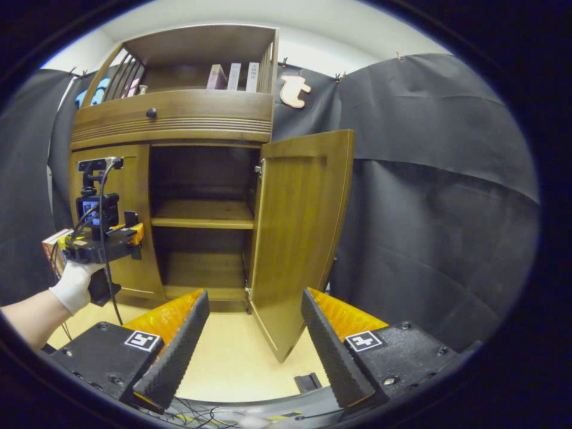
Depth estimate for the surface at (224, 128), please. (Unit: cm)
approximately 36.7 cm
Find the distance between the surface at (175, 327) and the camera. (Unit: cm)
approximately 7.8 cm
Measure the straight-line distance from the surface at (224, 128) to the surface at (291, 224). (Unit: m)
approximately 0.282 m
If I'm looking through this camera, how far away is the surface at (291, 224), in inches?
approximately 12.0 in
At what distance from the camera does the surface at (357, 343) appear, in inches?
approximately 2.7 in
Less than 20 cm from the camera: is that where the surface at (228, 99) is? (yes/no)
no
